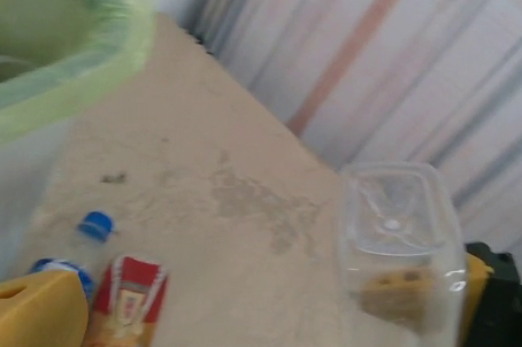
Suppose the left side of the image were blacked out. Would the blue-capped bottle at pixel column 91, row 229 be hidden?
yes
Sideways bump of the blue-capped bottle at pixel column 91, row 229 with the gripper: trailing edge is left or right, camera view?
right
